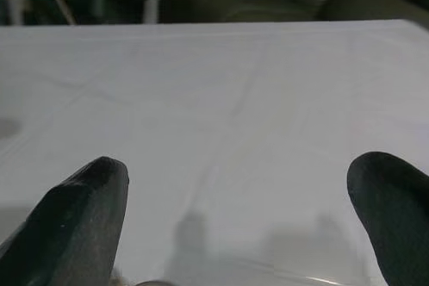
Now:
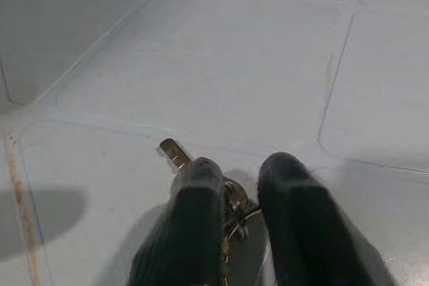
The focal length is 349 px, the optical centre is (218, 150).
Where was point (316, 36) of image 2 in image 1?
[195, 153]
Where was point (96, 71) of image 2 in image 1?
[18, 163]
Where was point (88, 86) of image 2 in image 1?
[9, 176]
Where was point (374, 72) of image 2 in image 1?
[230, 187]
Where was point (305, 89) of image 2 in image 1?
[180, 196]
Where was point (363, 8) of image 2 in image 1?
[232, 134]
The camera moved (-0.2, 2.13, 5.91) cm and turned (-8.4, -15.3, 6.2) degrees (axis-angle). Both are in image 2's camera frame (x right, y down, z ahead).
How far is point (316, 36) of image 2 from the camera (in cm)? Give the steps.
In image 1: (195, 153)
Lens distortion: small
With the camera's turn undone = (195, 153) rotated by (8.4, 15.3, -6.2) degrees = (287, 98)
Shift in y = 98 - 36 = 62 px
Pixels from centre = 98 - 150 = -52 px
Depth = (focal length * move down - pixels from centre * move ahead) / shift = (349 * 2.13 - (-52) * 5.91) / 62 = (743.37 - (-307.32)) / 62 = 1050.69 / 62 = 16.9 cm
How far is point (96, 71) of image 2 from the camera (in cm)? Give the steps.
In image 1: (18, 163)
Lens distortion: small
With the camera's turn undone = (18, 163) rotated by (8.4, 15.3, -6.2) degrees = (127, 127)
Shift in y = 127 - 71 = 56 px
Pixels from centre = 127 - 150 = -23 px
Depth = (focal length * move down - pixels from centre * move ahead) / shift = (349 * 2.13 - (-23) * 5.91) / 56 = (743.37 - (-135.93)) / 56 = 879.3 / 56 = 15.7 cm
